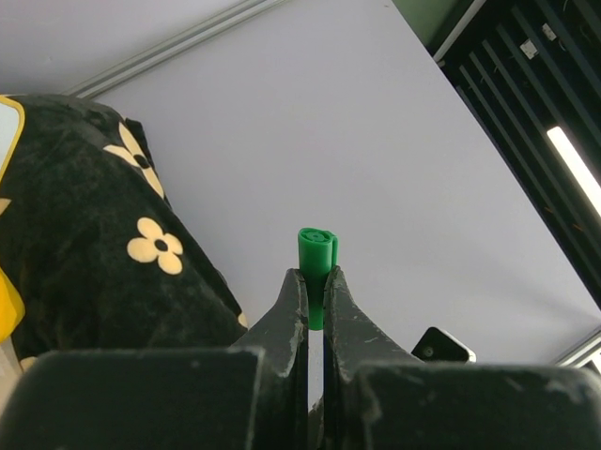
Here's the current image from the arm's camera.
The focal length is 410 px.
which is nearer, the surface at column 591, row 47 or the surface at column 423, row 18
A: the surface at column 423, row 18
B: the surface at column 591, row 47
B: the surface at column 591, row 47
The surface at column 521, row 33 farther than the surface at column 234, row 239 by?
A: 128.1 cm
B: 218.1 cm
A: 128.1 cm
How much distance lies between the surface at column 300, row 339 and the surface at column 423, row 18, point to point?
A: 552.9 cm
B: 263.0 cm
B: 263.0 cm
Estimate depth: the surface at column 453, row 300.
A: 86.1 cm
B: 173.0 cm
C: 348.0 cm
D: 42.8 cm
A: 86.1 cm
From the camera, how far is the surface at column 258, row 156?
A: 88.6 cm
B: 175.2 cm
A: 88.6 cm
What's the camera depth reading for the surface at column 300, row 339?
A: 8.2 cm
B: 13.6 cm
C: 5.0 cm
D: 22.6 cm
A: 8.2 cm
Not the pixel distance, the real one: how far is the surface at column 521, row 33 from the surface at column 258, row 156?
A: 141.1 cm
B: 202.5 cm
B: 202.5 cm
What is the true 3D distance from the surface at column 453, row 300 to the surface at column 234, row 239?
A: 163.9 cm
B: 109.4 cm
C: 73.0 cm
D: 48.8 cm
D: 48.8 cm
